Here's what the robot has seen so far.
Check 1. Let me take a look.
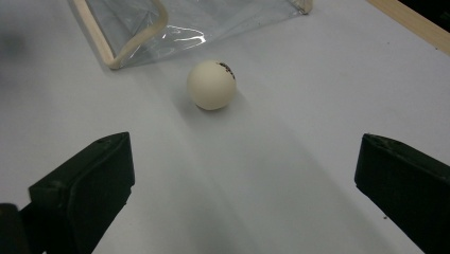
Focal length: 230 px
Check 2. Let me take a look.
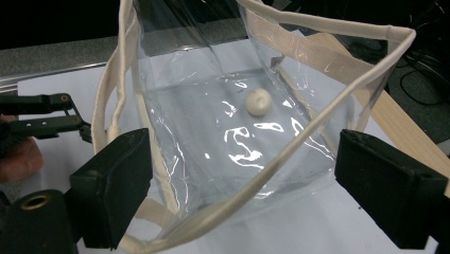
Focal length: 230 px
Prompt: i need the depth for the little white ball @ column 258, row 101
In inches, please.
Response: 14.1 inches

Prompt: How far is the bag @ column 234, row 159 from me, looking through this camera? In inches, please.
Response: 12.2 inches

